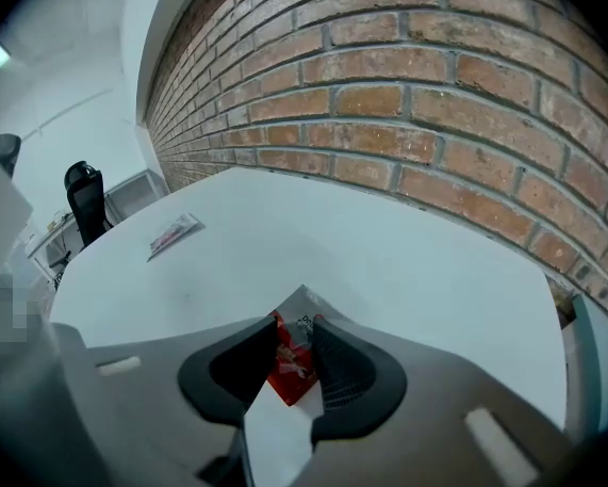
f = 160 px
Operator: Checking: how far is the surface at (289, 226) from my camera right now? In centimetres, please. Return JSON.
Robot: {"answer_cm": 20.9}
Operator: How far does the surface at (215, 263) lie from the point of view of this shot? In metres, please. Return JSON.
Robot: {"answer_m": 0.163}
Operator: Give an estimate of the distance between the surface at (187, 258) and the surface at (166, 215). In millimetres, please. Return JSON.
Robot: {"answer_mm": 184}
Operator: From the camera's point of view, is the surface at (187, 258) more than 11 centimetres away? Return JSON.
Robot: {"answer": true}
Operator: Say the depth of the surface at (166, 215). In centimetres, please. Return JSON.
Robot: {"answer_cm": 26.5}
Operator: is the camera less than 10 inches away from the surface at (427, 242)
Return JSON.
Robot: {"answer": true}
